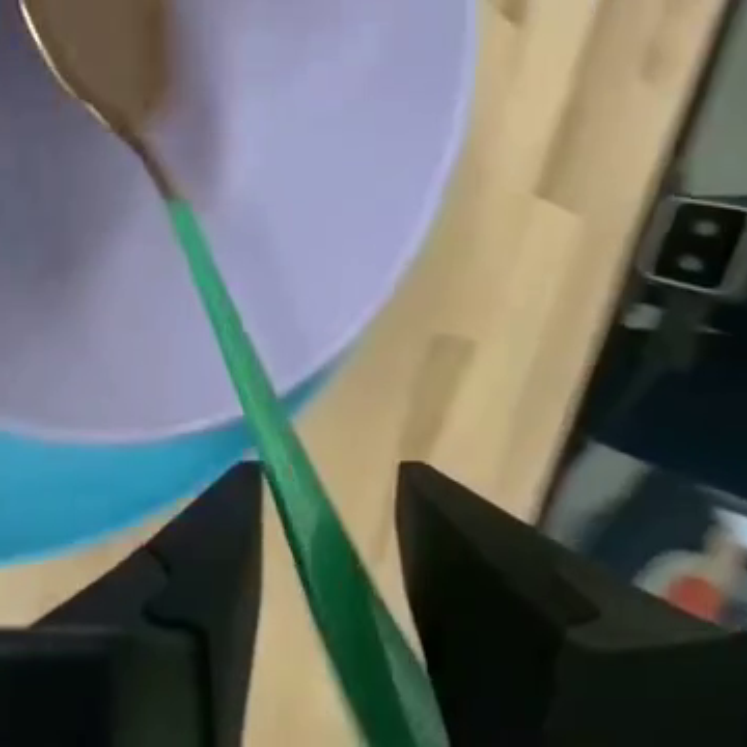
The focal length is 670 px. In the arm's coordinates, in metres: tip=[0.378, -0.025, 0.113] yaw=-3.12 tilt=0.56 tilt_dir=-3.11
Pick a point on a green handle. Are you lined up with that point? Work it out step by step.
Green handle: pixel (374, 662)
Going straight down, the gripper lands at: (218, 410)
Error right in the picture ≈ -0.017 m (measured parallel to the ground, though from here the point appears right of the landing spot)
Error up in the picture ≈ -0.004 m
Picture right, in the arm's axes = (cos(yaw), sin(yaw)) = (cos(-3.12), sin(-3.12)) = (-1.000, -0.022)
Picture up, in the arm's axes = (-sin(yaw), cos(yaw)) = (0.022, -1.000)
Move = error right · picture right + error up · picture up = -0.017 · (-1.000, -0.022) + (-0.004) · (0.022, -1.000) = (0.017, 0.004) m
Goal = tip + move = (0.378, -0.025) + (0.017, 0.004) = (0.395, -0.021) m
Length of the move = √(0.017² + 0.004²) = 0.017 m
Lined up (within 0.02 m)? 0.017 < 0.02, so yes
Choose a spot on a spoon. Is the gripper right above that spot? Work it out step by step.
Spoon: pixel (102, 38)
Going straight down, the gripper lands at: (218, 410)
Error right in the picture ≈ -0.005 m
Error up in the picture ≈ 0.076 m
Picture right, in the arm's axes = (cos(yaw), sin(yaw)) = (cos(-3.12), sin(-3.12)) = (-1.000, -0.022)
Picture up, in the arm's axes = (-sin(yaw), cos(yaw)) = (0.022, -1.000)
Move = error right · picture right + error up · picture up = -0.005 · (-1.000, -0.022) + 0.076 · (0.022, -1.000) = (0.007, -0.076) m
Goal = tip + move = (0.378, -0.025) + (0.007, -0.076) = (0.385, -0.101) m
Length of the move = √(0.007² + (-0.076)²) = 0.076 m
Lined up (within 0.02 m)? 0.076 ≥ 0.02, so no
